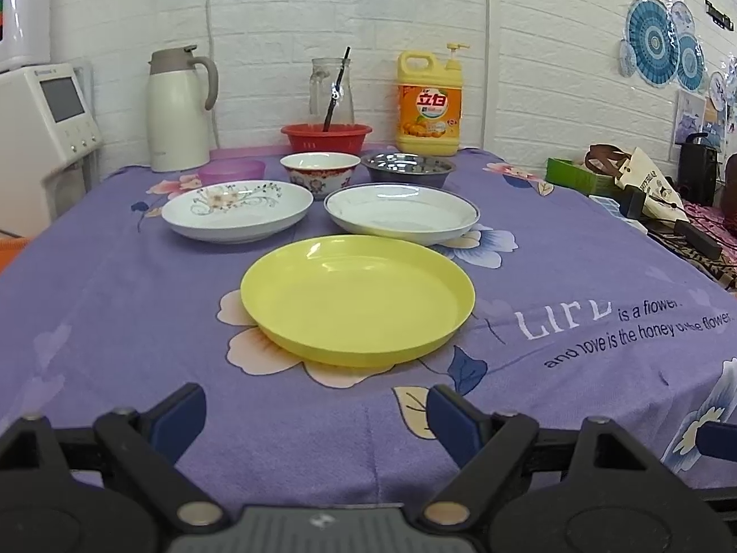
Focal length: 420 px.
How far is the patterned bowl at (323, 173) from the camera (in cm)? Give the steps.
Real span ≈ 8.4 cm
Edges: (288, 175), (351, 175)
Apparent span = 351 − 288 = 63 px
Distance from the camera = focal length × real span / apparent span = 420 × 8.4 / 63 = 56.0 cm
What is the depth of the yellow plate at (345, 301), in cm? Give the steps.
Real span ≈ 17.1 cm
Edges: (242, 301), (474, 301)
Apparent span = 474 − 242 = 232 px
Distance from the camera = focal length × real span / apparent span = 420 × 17.1 / 232 = 31.0 cm
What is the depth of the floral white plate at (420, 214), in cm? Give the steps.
Real span ≈ 16.9 cm
Edges: (326, 199), (474, 224)
Apparent span = √((474 − 326)² + (224 − 199)²) = 150 px
Distance from the camera = focal length × real span / apparent span = 420 × 16.9 / 150 = 47.3 cm
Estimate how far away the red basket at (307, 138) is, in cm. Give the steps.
Real span ≈ 14.6 cm
Edges: (288, 138), (364, 139)
Apparent span = √((364 − 288)² + (139 − 138)²) = 76 px
Distance from the camera = focal length × real span / apparent span = 420 × 14.6 / 76 = 80.7 cm
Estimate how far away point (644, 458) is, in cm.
6.4
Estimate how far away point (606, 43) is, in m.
0.868
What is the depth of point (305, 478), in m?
0.185
